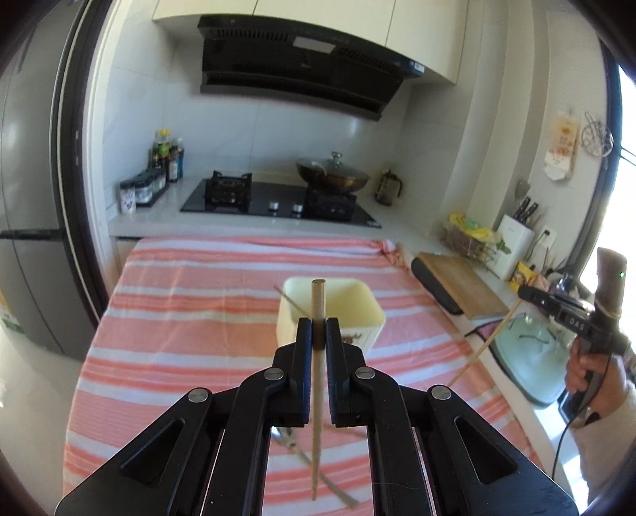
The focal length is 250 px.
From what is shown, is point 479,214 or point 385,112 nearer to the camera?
point 479,214

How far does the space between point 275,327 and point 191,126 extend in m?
1.054

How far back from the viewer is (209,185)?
0.838 m

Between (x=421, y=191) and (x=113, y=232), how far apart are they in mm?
1276

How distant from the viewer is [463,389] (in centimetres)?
41.4

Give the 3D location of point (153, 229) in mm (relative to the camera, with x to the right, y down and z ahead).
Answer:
(-497, -103, 629)

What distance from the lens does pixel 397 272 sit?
781mm

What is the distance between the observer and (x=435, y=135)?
0.934 m

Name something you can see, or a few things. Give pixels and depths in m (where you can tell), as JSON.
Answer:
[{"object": "cream utensil holder", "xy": [374, 314], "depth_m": 0.419}, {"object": "wooden chopstick", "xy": [315, 417]}]

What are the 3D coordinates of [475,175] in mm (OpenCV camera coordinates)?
(723, -396, 892)

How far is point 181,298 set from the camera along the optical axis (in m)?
0.484

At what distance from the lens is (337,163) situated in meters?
0.974

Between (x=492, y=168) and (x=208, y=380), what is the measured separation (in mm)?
1241

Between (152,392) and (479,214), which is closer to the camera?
(152,392)

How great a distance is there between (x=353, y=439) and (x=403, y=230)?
86.8cm

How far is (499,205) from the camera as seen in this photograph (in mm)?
809

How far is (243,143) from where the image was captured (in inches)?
42.22

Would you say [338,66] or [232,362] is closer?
[232,362]
